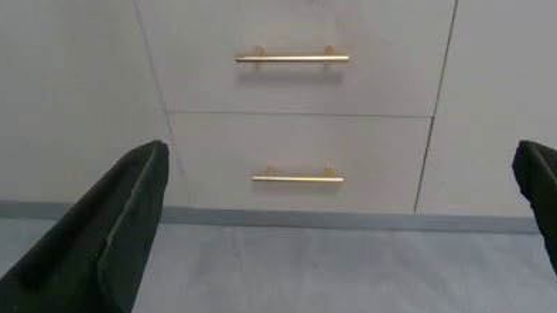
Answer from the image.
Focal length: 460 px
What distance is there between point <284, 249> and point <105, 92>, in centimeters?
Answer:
43.8 centimeters
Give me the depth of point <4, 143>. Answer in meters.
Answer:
0.864 meters
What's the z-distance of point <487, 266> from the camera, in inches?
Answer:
33.1 inches
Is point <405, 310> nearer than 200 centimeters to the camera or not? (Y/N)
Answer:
Y
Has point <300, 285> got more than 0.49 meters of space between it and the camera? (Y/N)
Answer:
Y
